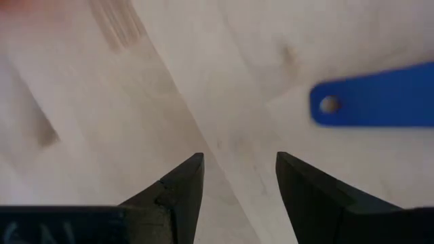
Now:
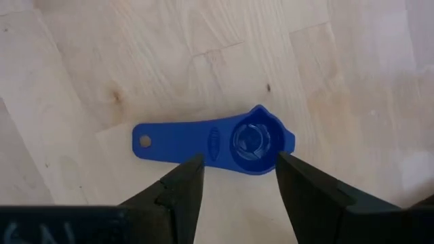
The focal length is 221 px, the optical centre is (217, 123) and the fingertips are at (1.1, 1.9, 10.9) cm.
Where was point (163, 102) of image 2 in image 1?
[350, 49]
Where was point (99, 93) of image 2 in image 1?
[267, 53]
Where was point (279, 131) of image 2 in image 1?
out of view
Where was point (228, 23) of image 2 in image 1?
out of view
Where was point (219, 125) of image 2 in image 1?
out of view
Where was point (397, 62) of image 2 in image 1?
out of view
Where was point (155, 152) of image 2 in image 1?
[343, 116]
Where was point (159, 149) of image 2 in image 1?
[350, 112]
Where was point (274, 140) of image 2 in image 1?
out of view
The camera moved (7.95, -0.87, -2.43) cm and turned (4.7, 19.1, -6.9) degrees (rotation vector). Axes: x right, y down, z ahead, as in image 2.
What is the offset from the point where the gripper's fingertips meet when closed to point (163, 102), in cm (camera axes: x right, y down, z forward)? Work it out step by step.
Match in image 1: (350, 49)
Lens distortion: small
With the camera's turn undone = (350, 49) rotated by (-4.7, -19.1, 6.9) degrees = (268, 87)
Disparity in x = 268 − 163 = 105 px
Pixels from centre = 268 − 217 = 51 px
Depth = (focal length × move right − pixels from centre × move ahead) ÷ disparity = (221 × 7.95 − 51 × (-2.43)) ÷ 105 = (1756.95 − (-123.93)) ÷ 105 = 1880.88 ÷ 105 = 17.9 cm
Right of the camera = (x − centre x) × depth ÷ focal length = (163 − 217) × 17.9 ÷ 221 = -4.4 cm
Down from the camera = (y − centre y) × depth ÷ focal length = (102 − 123) × 17.9 ÷ 221 = -1.7 cm
Offset = (right, down, depth) − fingertips = (-4.4, -1.7, 17.9) − (1.1, 1.9, 10.9) = (-5.5, -3.6, 7.0) cm
Between the fingers? no
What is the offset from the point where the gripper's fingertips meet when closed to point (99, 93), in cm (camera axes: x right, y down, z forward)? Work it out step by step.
Match in image 1: (267, 53)
Lens distortion: small
With the camera's turn undone = (267, 53) rotated by (-4.7, -19.1, 6.9) degrees = (199, 76)
Disparity in x = 199 − 99 = 100 px
Pixels from centre = 199 − 217 = -18 px
Depth = (focal length × move right − pixels from centre × move ahead) ÷ disparity = (221 × 7.95 − (-18) × (-2.43)) ÷ 100 = (1756.95 − 43.74) ÷ 100 = 1713.21 ÷ 100 = 17.1 cm
Right of the camera = (x − centre x) × depth ÷ focal length = (99 − 217) × 17.1 ÷ 221 = -9.1 cm
Down from the camera = (y − centre y) × depth ÷ focal length = (93 − 123) × 17.1 ÷ 221 = -2.3 cm
Offset = (right, down, depth) − fingertips = (-9.1, -2.3, 17.1) − (1.1, 1.9, 10.9) = (-10.2, -4.2, 6.2) cm
Between the fingers? no
